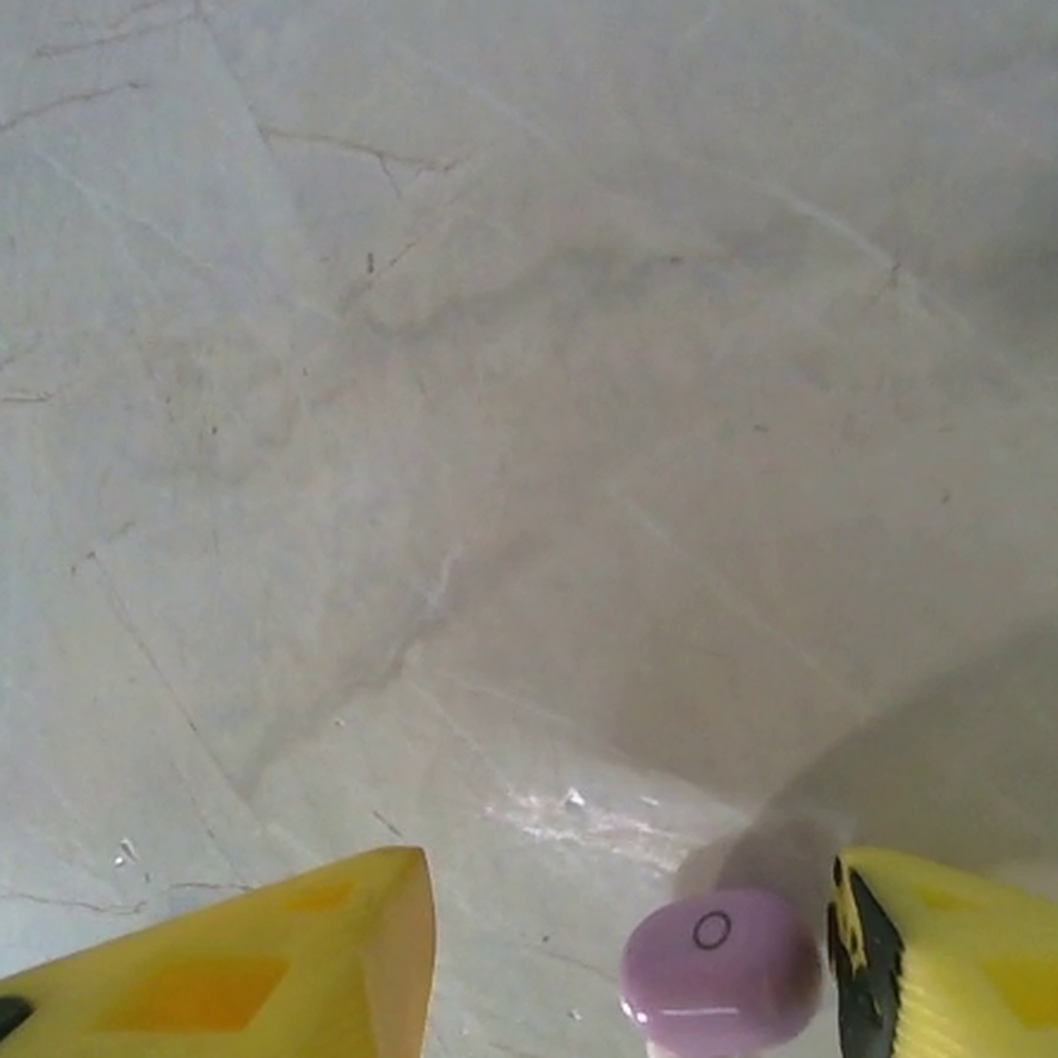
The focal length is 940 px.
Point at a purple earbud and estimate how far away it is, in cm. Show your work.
Position in the image: (717, 966)
Opposite edges: (622, 1000), (820, 1000)
Apparent size = 820 − 622 = 198 px
Real size ≈ 2.1 cm
Distance = focal length × real size / apparent size = 940 × 2.1 / 198 = 10.0 cm
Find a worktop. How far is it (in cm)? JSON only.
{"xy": [579, 325], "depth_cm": 9.8}
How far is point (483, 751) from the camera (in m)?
0.115
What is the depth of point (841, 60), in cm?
8.2
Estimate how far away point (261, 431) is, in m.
0.119
